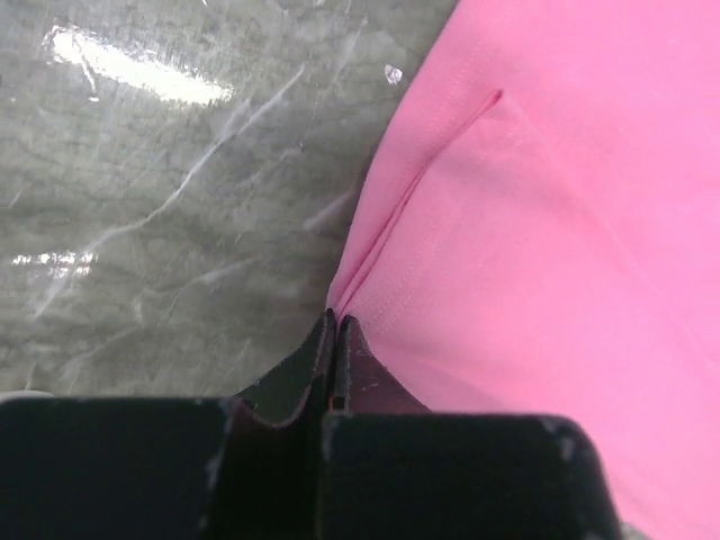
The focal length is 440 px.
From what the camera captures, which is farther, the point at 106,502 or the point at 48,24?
the point at 48,24

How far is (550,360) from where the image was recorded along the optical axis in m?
0.200

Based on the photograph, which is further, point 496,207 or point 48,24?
point 496,207

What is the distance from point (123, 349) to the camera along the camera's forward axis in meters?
0.167

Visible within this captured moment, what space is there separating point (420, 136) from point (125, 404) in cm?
15.7

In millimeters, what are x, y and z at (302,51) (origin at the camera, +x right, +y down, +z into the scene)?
(-20, -78, 154)

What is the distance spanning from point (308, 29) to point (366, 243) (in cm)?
7.9

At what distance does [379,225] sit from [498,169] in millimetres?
54

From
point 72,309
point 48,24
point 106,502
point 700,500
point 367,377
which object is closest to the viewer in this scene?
point 106,502

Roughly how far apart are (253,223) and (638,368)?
7.55 inches

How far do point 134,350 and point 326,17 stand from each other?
14.2cm

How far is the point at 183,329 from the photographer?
0.171 meters

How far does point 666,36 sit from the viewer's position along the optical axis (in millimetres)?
180

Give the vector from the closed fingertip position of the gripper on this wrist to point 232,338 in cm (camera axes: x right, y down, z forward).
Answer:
(-4.5, 0.9, 2.8)

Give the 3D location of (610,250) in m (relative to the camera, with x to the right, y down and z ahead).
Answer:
(0.113, -0.010, 0.196)

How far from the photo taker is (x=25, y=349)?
6.21 inches

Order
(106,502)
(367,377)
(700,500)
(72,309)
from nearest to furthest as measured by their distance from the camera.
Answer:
(106,502) → (367,377) → (72,309) → (700,500)

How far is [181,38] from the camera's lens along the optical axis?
0.143m

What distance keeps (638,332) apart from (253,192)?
18.6cm

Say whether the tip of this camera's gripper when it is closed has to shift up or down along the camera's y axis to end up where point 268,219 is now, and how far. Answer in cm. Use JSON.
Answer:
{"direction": "up", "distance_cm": 3.8}

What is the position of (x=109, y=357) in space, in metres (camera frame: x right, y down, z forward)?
(-0.095, 0.032, 0.167)

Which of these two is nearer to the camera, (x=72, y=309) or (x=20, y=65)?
(x=20, y=65)

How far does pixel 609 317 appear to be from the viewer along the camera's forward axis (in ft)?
0.663

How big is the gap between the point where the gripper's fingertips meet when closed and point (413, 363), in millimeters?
50

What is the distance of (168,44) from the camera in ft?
0.468

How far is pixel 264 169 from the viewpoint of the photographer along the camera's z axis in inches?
6.38

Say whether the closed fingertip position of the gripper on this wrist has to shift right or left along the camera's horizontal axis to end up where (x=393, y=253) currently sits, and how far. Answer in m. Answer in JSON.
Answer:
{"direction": "right", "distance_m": 0.020}
